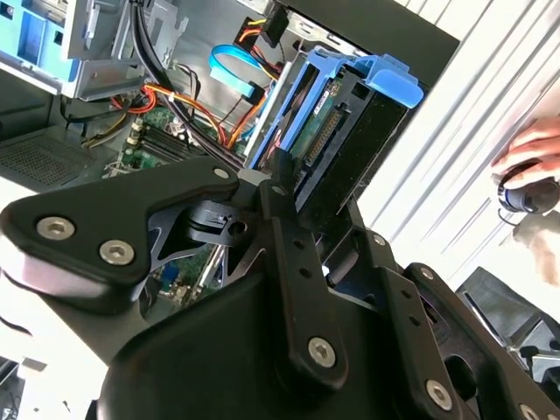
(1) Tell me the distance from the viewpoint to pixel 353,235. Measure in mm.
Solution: approx. 129 millimetres
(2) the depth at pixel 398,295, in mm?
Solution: approx. 92 millimetres
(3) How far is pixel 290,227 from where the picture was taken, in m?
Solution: approx. 0.10 metres
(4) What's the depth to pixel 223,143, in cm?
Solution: approx. 38 centimetres
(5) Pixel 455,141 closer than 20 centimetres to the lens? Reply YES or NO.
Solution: NO
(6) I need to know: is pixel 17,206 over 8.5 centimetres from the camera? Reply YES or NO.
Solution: NO
